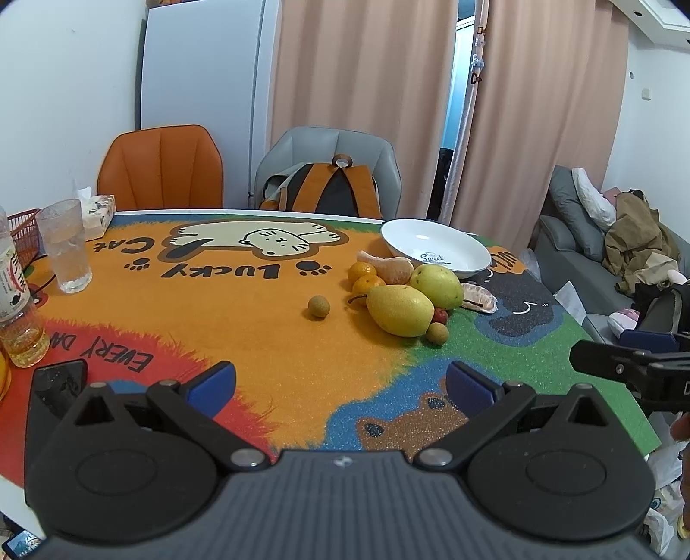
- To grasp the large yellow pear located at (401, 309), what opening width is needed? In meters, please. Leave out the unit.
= 0.081
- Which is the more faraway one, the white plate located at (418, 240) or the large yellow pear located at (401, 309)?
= white plate
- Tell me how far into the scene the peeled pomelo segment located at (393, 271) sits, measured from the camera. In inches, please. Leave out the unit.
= 17.6
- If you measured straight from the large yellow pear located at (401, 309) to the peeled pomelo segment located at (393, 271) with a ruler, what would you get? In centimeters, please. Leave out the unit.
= 10.2
